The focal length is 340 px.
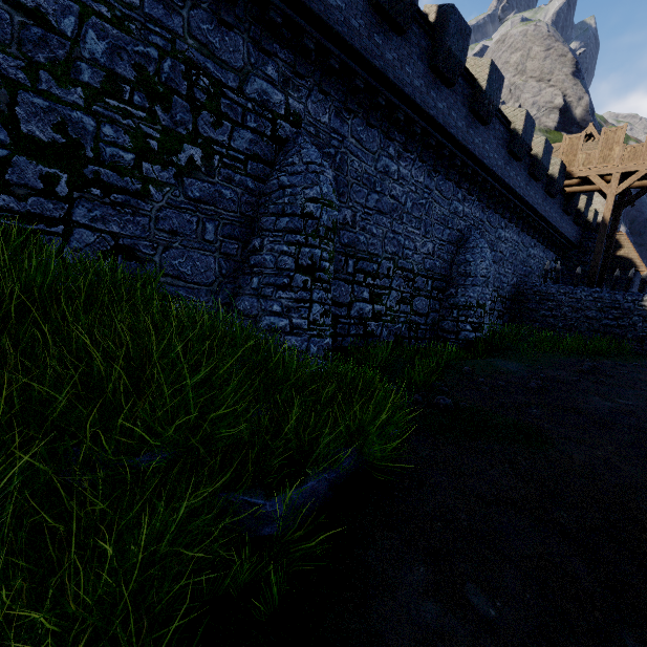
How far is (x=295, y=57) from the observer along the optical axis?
8547mm

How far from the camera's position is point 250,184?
8.47 metres

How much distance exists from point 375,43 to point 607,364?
45.7 feet

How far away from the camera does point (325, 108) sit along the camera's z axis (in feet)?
31.1

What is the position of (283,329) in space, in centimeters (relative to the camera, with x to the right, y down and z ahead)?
(-97, 14, 815)

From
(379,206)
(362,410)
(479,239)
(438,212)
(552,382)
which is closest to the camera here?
(362,410)

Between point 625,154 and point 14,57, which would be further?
point 625,154

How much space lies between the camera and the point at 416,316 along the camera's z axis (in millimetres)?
14446

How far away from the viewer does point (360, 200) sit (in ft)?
36.1

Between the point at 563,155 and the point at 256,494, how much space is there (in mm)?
25769

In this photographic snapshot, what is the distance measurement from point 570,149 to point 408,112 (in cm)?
1540

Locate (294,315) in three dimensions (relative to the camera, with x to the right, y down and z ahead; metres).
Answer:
(-0.73, -0.22, 8.28)

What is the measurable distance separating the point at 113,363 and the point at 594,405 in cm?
1045

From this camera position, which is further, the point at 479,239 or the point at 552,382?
the point at 479,239

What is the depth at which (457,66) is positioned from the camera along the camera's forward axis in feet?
37.7

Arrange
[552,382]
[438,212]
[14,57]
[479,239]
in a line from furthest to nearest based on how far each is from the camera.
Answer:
[479,239], [438,212], [552,382], [14,57]

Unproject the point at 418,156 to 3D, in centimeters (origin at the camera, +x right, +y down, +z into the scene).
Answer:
(357, -627, 1252)

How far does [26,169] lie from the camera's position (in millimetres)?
5840

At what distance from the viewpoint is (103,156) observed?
6.48m

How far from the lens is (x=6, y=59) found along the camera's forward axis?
5.45m

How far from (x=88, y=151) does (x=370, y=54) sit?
312 inches

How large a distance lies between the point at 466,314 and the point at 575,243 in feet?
58.1
